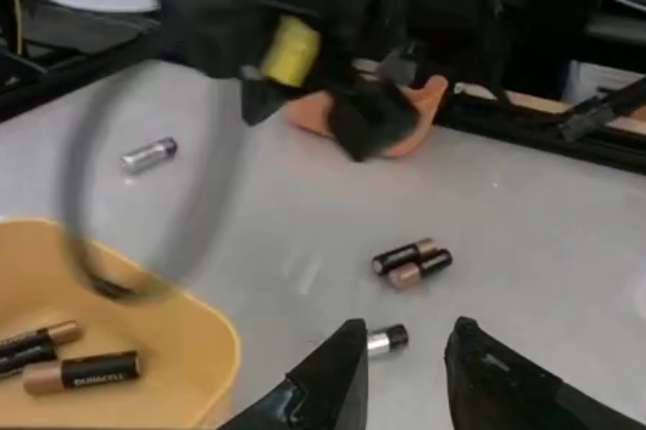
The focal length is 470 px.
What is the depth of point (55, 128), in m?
0.415
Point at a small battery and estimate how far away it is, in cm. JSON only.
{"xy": [154, 153], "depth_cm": 40.1}
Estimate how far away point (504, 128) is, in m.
0.504
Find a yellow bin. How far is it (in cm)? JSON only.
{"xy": [20, 295], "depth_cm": 23.9}
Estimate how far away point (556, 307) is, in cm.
31.4
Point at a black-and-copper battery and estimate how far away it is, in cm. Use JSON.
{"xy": [420, 249], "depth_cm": 32.3}
